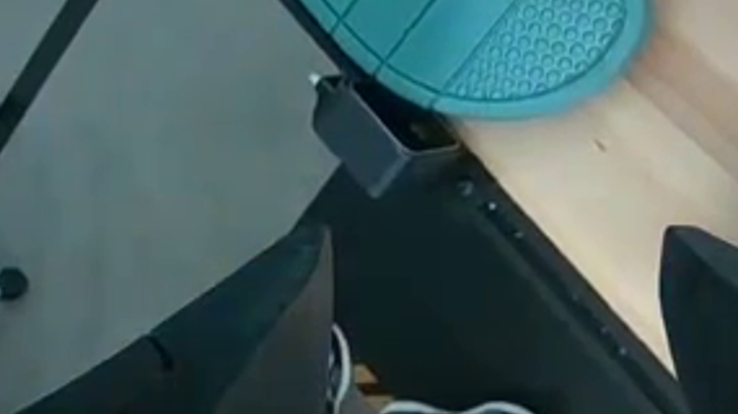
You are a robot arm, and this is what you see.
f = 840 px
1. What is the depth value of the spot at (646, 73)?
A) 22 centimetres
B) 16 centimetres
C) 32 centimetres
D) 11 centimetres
C) 32 centimetres
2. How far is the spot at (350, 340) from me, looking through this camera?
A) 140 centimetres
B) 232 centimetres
A) 140 centimetres
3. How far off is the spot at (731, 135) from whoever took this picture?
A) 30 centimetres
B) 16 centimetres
A) 30 centimetres
